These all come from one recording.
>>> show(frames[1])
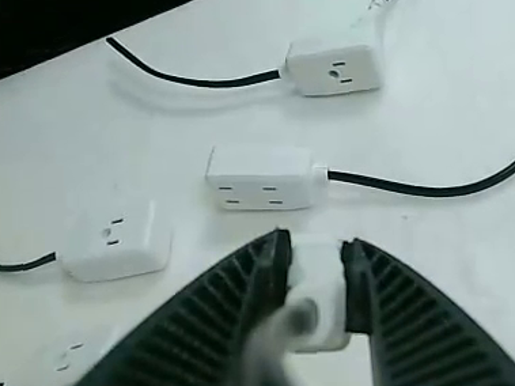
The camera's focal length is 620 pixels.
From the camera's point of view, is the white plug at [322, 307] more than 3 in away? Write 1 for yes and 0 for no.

1

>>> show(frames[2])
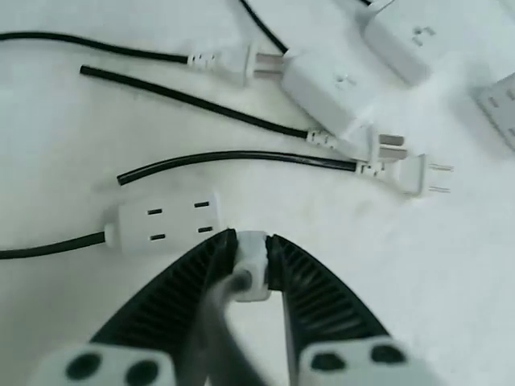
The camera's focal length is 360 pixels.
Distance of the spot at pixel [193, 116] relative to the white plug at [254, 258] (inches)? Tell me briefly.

Looks like 4.0 in.

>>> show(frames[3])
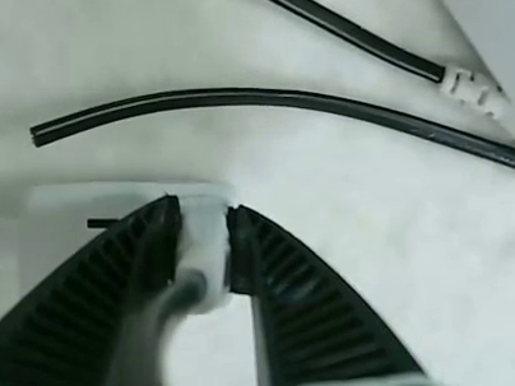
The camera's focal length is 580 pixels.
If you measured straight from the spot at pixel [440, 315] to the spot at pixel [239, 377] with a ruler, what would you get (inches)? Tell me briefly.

It's about 2.0 in.

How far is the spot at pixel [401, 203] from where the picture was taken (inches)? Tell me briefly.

I'd say 5.7 in.

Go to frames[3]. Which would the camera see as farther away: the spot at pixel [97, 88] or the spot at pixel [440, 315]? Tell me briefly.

The more distant is the spot at pixel [440, 315].

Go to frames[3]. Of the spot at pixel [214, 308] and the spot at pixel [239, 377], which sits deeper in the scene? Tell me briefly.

The spot at pixel [239, 377], I'd say.

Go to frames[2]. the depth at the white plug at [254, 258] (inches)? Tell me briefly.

That's 4.8 in.

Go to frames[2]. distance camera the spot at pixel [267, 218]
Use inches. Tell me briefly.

About 7.5 in from the camera.

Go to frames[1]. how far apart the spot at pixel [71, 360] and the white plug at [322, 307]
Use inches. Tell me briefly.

That's roughly 6.7 in.

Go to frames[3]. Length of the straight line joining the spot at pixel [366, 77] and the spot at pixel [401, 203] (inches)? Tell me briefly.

Estimated: 1.3 in.

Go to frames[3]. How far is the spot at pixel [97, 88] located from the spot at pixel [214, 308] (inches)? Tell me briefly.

roughly 2.2 in

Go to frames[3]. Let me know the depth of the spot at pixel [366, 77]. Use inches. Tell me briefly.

The depth is 5.5 in.

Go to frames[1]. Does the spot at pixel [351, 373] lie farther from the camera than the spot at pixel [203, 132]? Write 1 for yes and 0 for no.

0

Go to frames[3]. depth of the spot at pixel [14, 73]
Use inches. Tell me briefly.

Depth: 4.9 in.

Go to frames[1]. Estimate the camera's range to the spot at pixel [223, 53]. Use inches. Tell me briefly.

The camera is 14.0 in from the spot at pixel [223, 53].

